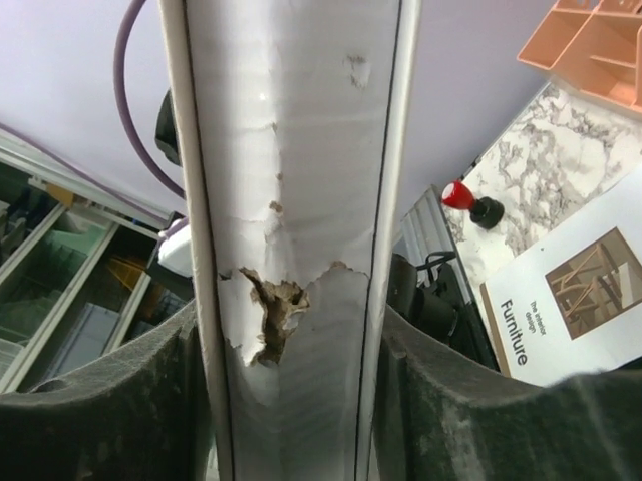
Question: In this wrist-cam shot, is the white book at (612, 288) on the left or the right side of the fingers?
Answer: It's right for the white book at (612, 288).

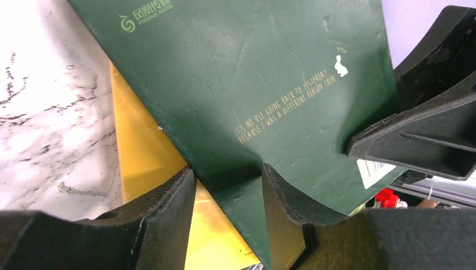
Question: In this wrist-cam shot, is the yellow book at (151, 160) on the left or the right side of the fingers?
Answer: It's left for the yellow book at (151, 160).

